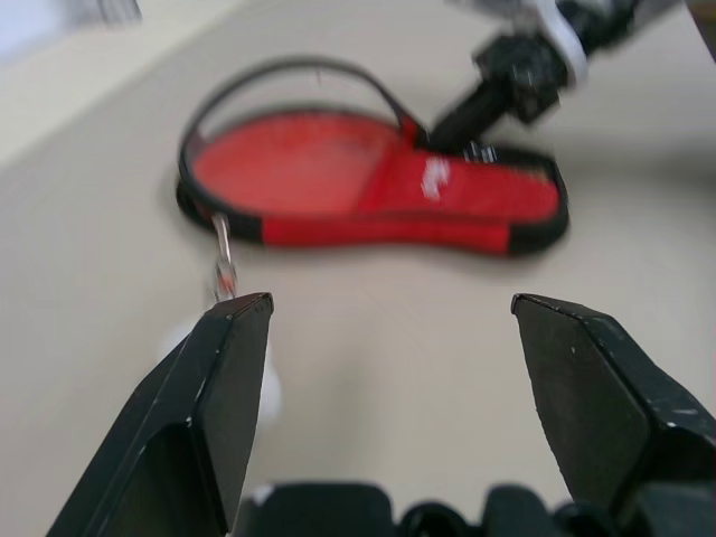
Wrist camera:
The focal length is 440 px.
The point at (405, 232) further away than the point at (631, 461)?
=> Yes.
Give me the range from the camera to the point at (650, 384). (in millimetres) A rough figure will do.
=> Approx. 63 mm.
The point at (159, 376) or the point at (371, 131): which one is farther away from the camera?
=> The point at (371, 131).
From the viewpoint of this shot, is the point at (301, 238) under 200 mm away?
=> No.
Estimate depth: the point at (391, 235). (in millimetres) A rough figure will do.
=> Approx. 273 mm.
What's the length of the vector from the point at (631, 461) to the point at (405, 232), in millimetres? A rough figure will do.
=> Approx. 216 mm.
